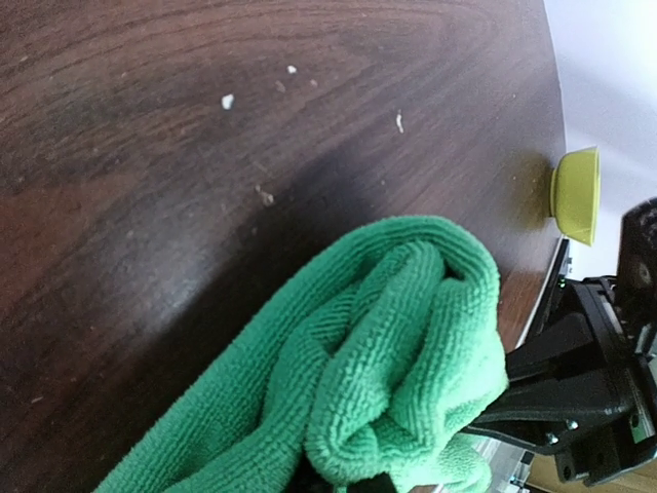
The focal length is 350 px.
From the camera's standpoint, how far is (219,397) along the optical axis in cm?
6.7

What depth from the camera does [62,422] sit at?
52mm

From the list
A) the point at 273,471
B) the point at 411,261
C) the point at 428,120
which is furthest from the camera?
the point at 428,120

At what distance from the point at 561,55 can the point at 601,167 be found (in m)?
0.18

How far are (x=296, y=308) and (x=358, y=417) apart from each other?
0.03 metres

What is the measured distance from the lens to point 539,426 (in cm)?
14.0

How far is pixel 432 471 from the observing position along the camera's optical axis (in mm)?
97

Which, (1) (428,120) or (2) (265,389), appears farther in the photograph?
(1) (428,120)

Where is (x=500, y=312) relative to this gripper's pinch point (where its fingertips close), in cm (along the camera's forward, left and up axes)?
(14.4, -12.1, 1.1)

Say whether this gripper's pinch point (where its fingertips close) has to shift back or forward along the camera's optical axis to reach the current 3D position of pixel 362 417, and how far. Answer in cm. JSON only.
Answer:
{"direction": "back", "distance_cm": 3.0}

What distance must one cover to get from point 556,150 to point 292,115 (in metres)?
0.38

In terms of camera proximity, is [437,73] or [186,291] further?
[437,73]

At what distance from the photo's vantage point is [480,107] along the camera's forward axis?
0.17 metres

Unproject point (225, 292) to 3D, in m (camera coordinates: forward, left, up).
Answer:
(0.079, 0.027, -0.008)

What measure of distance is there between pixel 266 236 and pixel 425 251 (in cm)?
3.9

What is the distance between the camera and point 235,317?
82 millimetres

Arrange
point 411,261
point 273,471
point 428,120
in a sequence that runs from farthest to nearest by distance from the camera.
point 428,120 > point 411,261 > point 273,471

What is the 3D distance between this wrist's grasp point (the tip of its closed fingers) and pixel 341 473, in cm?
3.6

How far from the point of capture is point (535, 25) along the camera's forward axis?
0.841ft

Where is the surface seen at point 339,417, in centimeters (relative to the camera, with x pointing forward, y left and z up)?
(6.1, 0.0, -3.1)

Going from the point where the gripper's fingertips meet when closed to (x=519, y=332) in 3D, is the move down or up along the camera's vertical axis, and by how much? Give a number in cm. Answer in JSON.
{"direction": "down", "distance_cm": 2.1}

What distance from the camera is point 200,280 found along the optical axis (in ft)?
0.24

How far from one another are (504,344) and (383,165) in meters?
0.23

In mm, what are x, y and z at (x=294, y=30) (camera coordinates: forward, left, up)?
(79, 12, 61)

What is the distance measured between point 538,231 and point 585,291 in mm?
168

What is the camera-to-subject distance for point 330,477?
0.06 metres

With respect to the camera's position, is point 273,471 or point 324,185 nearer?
point 273,471
